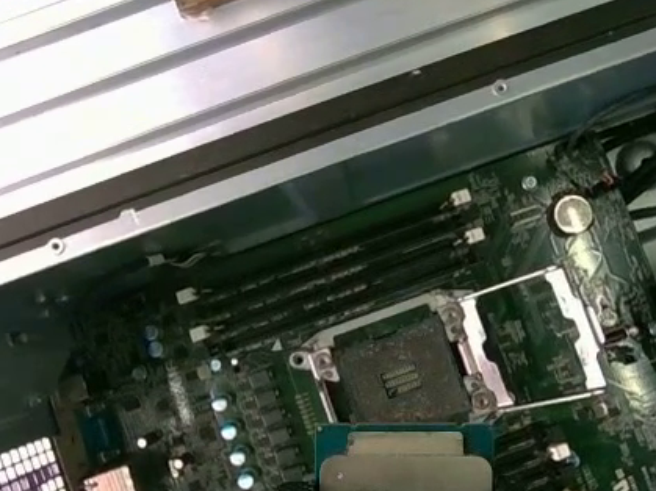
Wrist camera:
Say the depth of the cpu cover @ (540, 336). Answer in cm.
Answer: 31.5
Say the depth of the spot at pixel (606, 61). Answer in cm.
Answer: 17.7
What's the range from the camera to the spot at pixel (221, 246)? Answer in cm.
Answer: 33.0
How far back from the lens is the spot at pixel (246, 393)? Answer in cm.
Answer: 32.4
What's the depth of the spot at pixel (459, 8) in this frame? Answer in cm.
Answer: 35.4
How long would a straight line from the cpu cover @ (540, 336) to the spot at pixel (459, 8) be? Answer in cm.
Answer: 19.0
Is the separation between the spot at pixel (440, 110) and the camera under 28 cm? (Y/N)
Answer: Y.
